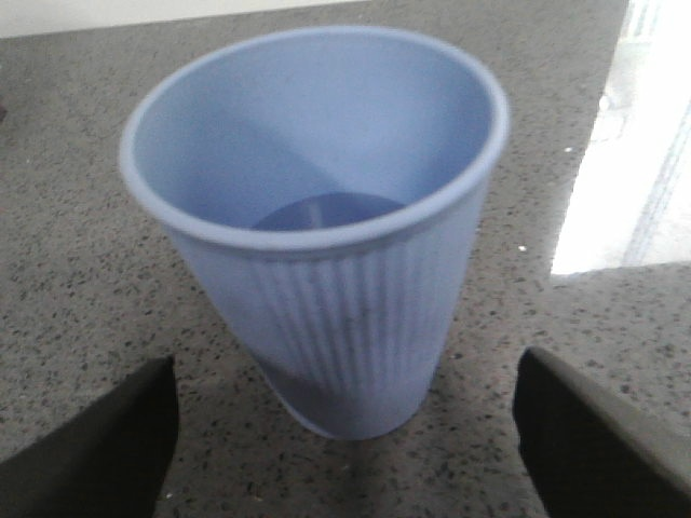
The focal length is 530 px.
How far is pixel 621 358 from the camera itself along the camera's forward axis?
0.187m

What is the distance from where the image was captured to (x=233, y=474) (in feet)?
0.552

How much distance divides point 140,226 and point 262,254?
0.610ft

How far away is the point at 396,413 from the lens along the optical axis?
163 mm

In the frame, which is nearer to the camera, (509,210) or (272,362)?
(272,362)

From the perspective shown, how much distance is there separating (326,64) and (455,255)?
68 mm

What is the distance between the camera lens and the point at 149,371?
0.342ft

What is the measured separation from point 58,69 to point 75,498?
0.392 metres

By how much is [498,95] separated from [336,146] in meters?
0.054

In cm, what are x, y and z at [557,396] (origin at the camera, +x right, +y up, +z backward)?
(3.6, -2.5, -9.1)

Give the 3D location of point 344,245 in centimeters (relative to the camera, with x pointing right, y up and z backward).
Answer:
(-0.1, 0.0, -9.0)

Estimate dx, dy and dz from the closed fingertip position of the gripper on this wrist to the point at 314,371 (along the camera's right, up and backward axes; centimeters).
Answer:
(-0.9, 0.2, -1.1)

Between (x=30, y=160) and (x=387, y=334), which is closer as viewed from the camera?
(x=387, y=334)

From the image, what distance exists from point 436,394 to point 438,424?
0.011 m

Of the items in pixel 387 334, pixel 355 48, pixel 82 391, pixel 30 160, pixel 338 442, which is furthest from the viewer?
pixel 30 160

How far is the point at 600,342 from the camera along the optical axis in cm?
19.2

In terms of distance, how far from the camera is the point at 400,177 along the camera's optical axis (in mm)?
156

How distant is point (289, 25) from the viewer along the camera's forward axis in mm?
399

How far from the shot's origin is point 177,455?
10.1 centimetres

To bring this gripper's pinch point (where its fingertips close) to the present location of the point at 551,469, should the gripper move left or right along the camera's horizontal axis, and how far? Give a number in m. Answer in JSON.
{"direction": "right", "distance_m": 0.034}

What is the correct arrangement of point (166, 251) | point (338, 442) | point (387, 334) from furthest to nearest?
point (166, 251), point (338, 442), point (387, 334)

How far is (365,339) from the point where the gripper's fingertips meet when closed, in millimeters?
12

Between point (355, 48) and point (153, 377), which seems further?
point (355, 48)

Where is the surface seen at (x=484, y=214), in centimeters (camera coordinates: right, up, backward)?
(6.2, 1.6, -24.2)

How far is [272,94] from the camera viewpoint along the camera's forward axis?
0.146 m

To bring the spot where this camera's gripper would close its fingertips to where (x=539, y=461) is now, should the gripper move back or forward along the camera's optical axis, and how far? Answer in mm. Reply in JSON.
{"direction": "back", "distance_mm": 21}
